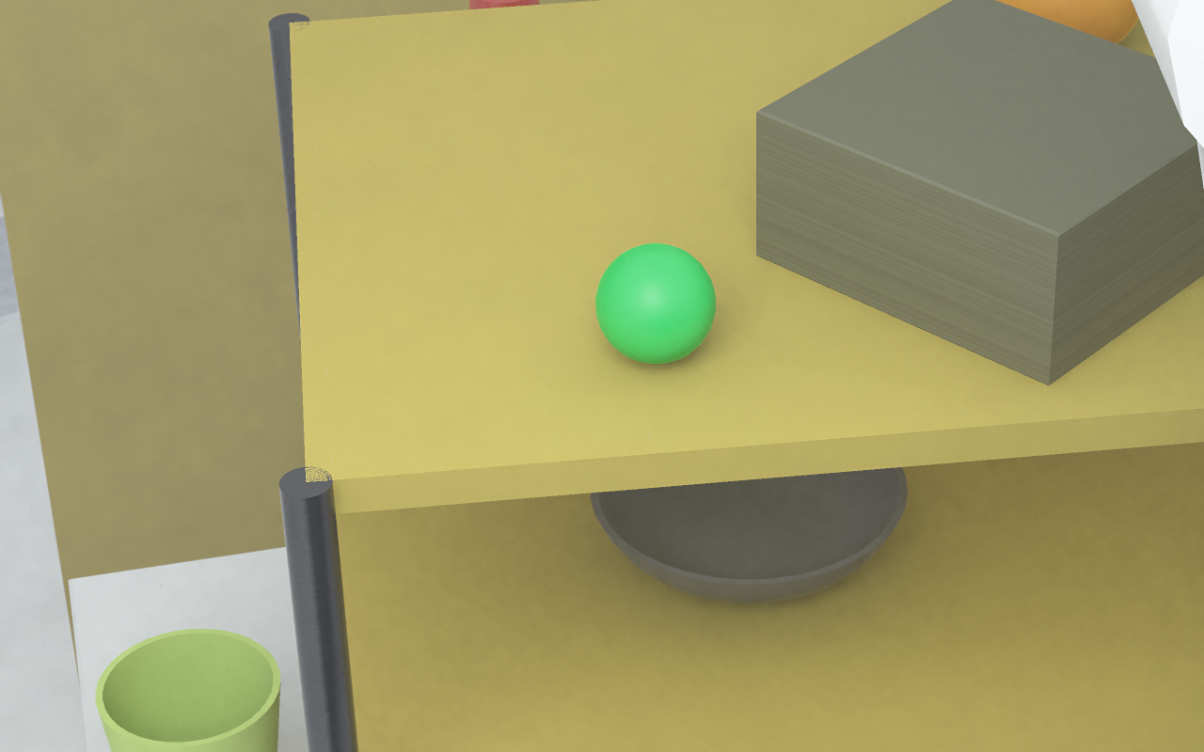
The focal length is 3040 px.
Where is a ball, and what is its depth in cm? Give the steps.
Pixel: (656, 304)
Endpoints: (595, 303), (715, 303)
Size in pixels = 715 − 595 = 120 px
Real size ≈ 3.9 cm
Depth = focal length × real size / size in pixels = 3040 × 3.9 / 120 = 98.8 cm
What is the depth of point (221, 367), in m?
1.72
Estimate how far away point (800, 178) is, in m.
1.03
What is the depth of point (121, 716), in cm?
127.2
